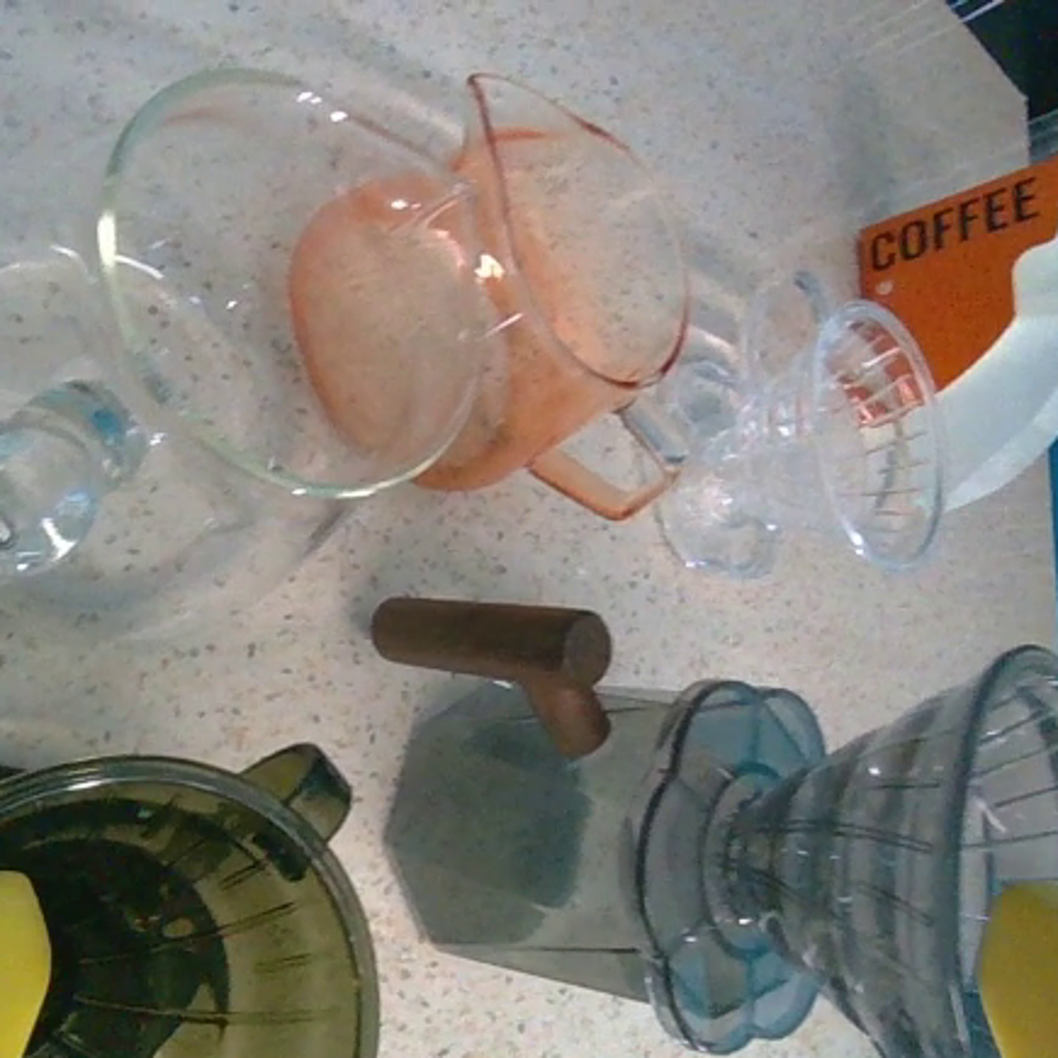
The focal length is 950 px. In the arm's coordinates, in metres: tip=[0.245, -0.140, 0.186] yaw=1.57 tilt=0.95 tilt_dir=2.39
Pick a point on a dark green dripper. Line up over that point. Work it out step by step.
Dark green dripper: at (159, 949)
Spot straight below the gripper: (89, 839)
Offset right in the image ≈ 0.026 m
Offset up in the image ≈ -0.027 m
Image right, in the arm's axes = (cos(yaw), sin(yaw)) = (cos(1.57), sin(1.57)) = (0.001, 1.000)
Image up, in the arm's axes = (-sin(yaw), cos(yaw)) = (-1.000, 0.001)
Move = offset right * image right + offset up * image up = 0.026 * (0.001, 1.000) + (-0.027) * (-1.000, 0.001) = (0.027, 0.026) m
Goal = tip + move = (0.245, -0.140) + (0.027, 0.026) = (0.272, -0.114) m
Length of the move = sqrt(0.027^2 + 0.026^2) = 0.037 m
Lined up before the move (within 0.02 m)? 0.037 >= 0.02, so no
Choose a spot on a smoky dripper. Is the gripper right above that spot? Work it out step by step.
Smoky dripper: at (886, 852)
Spot straight below the gripper: (89, 839)
Offset right in the image ≈ 0.112 m
Offset up in the image ≈ -0.002 m
Image right, in the arm's axes = (cos(yaw), sin(yaw)) = (cos(1.57), sin(1.57)) = (0.001, 1.000)
Image up, in the arm's axes = (-sin(yaw), cos(yaw)) = (-1.000, 0.001)
Move = offset right * image right + offset up * image up = 0.112 * (0.001, 1.000) + (-0.002) * (-1.000, 0.001) = (0.002, 0.112) m
Goal = tip + move = (0.245, -0.140) + (0.002, 0.112) = (0.247, -0.028) m
Length of the move = sqrt(0.002^2 + 0.112^2) = 0.112 m
Lined up (within 0.02 m)? 0.112 >= 0.02, so no
